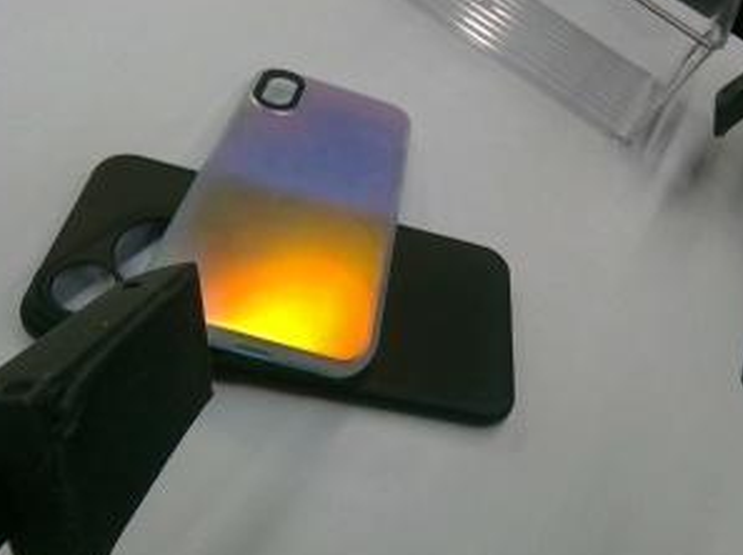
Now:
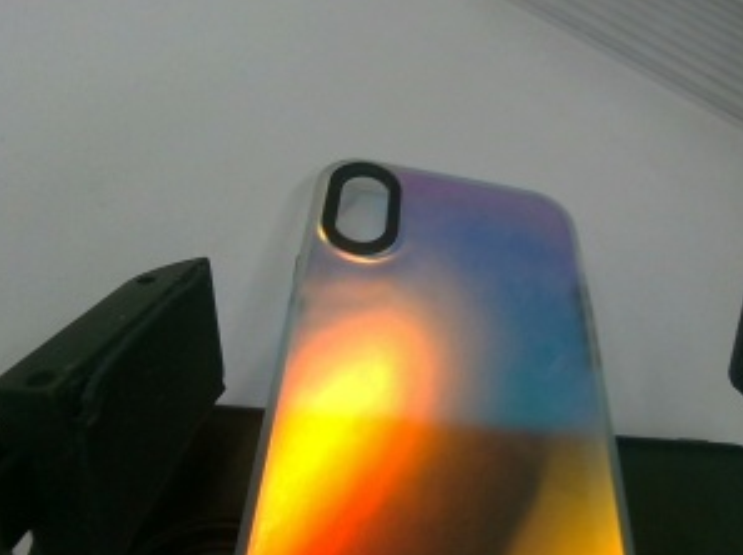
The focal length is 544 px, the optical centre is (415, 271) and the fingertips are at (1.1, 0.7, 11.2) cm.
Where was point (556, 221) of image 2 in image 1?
[400, 118]
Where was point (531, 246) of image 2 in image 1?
[379, 126]
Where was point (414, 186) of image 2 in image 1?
[313, 86]
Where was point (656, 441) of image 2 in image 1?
[432, 232]
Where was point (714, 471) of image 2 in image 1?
[466, 258]
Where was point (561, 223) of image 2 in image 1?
[403, 120]
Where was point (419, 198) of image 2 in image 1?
[315, 92]
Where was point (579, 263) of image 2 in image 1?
[407, 140]
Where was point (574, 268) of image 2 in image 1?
[403, 141]
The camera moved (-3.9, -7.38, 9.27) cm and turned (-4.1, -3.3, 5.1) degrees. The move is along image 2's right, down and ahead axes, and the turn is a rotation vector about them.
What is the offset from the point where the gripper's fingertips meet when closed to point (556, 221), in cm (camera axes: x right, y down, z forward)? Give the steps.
Same point in image 1: (400, 118)
Lens distortion: small
Corrected for the turn = (400, 118) rotated by (4.1, 3.3, -5.1) degrees = (416, 76)
Parallax in y = 76 − 221 = -145 px
Pixels from centre = 76 − 271 = -195 px
Depth = (focal length × move down − pixels from centre × move ahead) / parallax = (544 × (-7.38) − (-195) × 9.27) / (-145) = (-4014.72 − (-1807.65)) / (-145) = -2207.07 / (-145) = 15.2 cm
Right of the camera = (x − centre x) × depth / focal length = (556 − 415) × 15.2 / 544 = 3.9 cm
Down from the camera = (y − centre y) × depth / focal length = (221 − 271) × 15.2 / 544 = -1.4 cm
From the fingertips = (right, down, depth) − fingertips = (3.9, -1.4, 15.2) − (1.1, 0.7, 11.2) = (2.8, -2.1, 4.0) cm
Between the fingers? no
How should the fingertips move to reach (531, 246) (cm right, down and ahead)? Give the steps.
Same point in image 1: (379, 126)
Lens distortion: small
Corrected for the turn = (379, 126) rotated by (4.1, 3.3, -5.1) degrees = (395, 86)
Parallax in y = 86 − 246 = -160 px
Pixels from centre = 86 − 271 = -185 px
Depth = (focal length × move down − pixels from centre × move ahead) / parallax = (544 × (-7.38) − (-185) × 9.27) / (-160) = (-4014.72 − (-1714.95)) / (-160) = -2299.77 / (-160) = 14.4 cm
Right of the camera = (x − centre x) × depth / focal length = (531 − 415) × 14.4 / 544 = 3.1 cm
Down from the camera = (y − centre y) × depth / focal length = (246 − 271) × 14.4 / 544 = -0.7 cm
From the fingertips = (right, down, depth) − fingertips = (3.1, -0.7, 14.4) − (1.1, 0.7, 11.2) = (2.0, -1.4, 3.2) cm
Between the fingers? no
